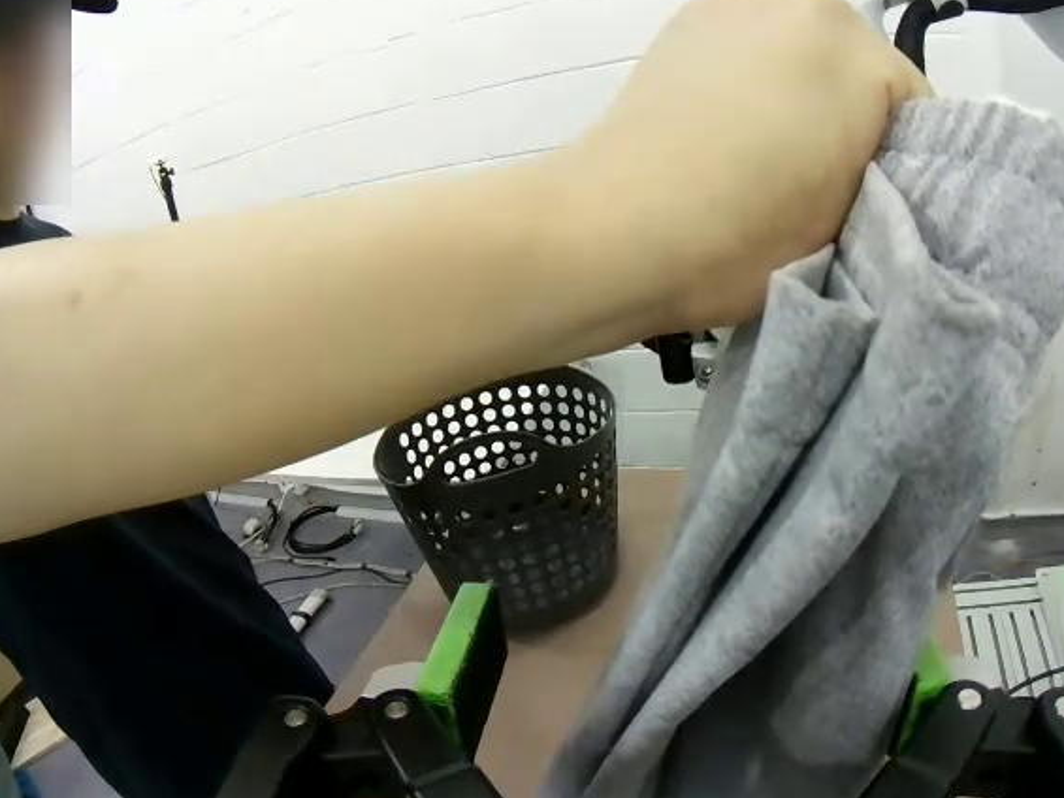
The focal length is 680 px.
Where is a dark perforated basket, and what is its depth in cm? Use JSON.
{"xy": [499, 477], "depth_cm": 55.1}
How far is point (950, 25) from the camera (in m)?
1.282
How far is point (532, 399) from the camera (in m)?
0.764
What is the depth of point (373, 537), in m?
2.304
